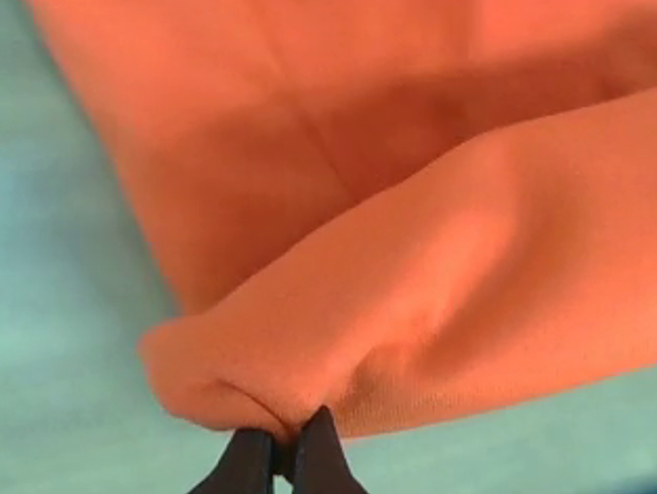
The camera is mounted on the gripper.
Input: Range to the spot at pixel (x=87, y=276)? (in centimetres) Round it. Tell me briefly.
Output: Maybe 24 centimeters.
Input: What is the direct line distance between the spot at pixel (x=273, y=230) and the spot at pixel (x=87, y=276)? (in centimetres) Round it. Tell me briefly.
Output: About 6 centimeters apart.
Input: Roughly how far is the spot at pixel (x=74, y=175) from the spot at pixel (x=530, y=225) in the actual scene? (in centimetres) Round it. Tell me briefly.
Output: Roughly 12 centimeters in a straight line.
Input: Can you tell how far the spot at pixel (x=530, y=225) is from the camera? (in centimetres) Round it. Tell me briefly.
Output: Approximately 18 centimeters.
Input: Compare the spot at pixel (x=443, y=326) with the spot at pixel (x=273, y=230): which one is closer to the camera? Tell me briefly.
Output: The spot at pixel (x=443, y=326) is nearer.
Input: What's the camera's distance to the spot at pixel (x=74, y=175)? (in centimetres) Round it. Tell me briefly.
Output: Approximately 23 centimeters.
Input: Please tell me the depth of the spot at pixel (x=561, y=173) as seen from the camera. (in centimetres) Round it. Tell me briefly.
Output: Close to 19 centimeters.
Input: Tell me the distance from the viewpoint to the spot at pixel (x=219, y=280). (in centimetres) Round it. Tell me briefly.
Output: Roughly 24 centimeters from the viewpoint.
